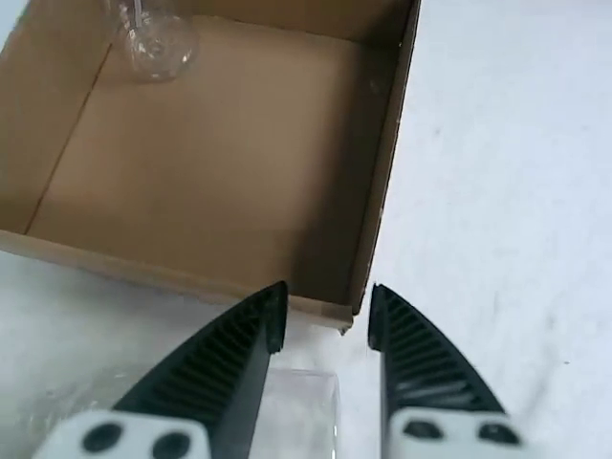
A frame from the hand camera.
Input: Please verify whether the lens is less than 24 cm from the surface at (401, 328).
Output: Yes.
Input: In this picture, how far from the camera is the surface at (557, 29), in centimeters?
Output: About 23 cm.
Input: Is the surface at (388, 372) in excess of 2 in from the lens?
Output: Yes.
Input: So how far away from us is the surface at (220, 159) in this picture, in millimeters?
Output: About 213 mm.
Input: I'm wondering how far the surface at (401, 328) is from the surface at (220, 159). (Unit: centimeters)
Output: About 14 cm.
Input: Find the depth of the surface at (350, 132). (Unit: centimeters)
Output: About 22 cm.
